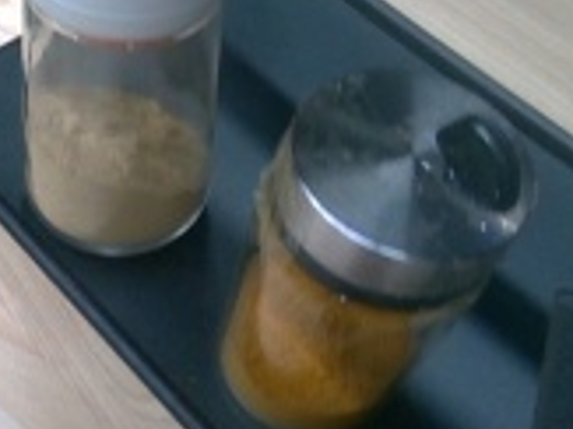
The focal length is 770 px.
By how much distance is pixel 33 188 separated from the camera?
239mm

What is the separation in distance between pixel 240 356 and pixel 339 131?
8.8 centimetres

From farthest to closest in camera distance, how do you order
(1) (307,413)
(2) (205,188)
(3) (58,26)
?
(2) (205,188), (1) (307,413), (3) (58,26)

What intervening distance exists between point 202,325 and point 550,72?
21.1 cm

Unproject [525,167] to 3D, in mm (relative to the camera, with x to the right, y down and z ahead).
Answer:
(47, -9, 170)

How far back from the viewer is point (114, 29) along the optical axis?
0.594ft

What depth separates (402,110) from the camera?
6.74 inches

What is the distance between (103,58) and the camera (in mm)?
190

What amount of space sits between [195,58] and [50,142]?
50mm

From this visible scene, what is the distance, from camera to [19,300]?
0.254 meters

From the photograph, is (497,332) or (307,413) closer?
(307,413)

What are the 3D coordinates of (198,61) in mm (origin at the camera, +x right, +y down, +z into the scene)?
(-24, -40, 205)

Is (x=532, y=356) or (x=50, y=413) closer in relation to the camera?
(x=50, y=413)

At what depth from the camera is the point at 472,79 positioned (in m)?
0.356

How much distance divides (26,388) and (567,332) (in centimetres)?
18.7

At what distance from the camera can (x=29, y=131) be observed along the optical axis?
22.3 centimetres

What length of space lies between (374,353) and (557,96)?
0.216 meters

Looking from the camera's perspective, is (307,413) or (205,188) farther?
(205,188)

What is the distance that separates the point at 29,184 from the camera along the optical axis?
0.239m

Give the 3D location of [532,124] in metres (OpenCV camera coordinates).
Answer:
(0.096, -0.035, 0.337)

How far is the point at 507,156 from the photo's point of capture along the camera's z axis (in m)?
0.170

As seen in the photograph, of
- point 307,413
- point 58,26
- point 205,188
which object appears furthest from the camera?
point 205,188

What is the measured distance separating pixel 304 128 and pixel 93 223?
0.099m
